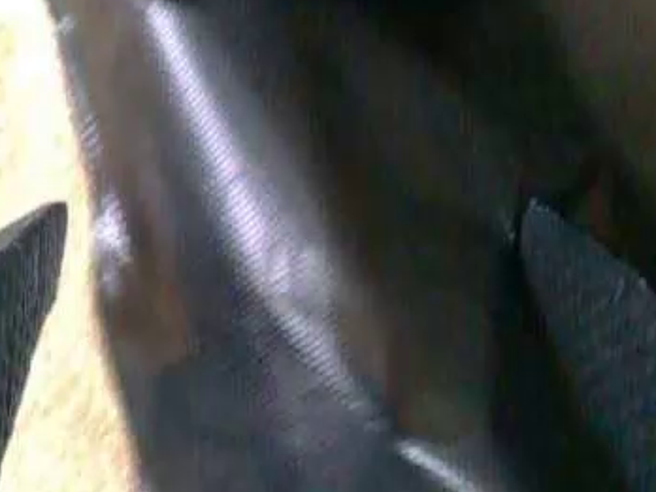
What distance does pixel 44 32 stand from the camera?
0.411 metres

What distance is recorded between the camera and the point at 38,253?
0.107 m

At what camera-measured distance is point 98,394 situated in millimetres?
351

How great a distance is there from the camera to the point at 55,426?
1.105ft

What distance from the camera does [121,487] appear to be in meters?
0.339
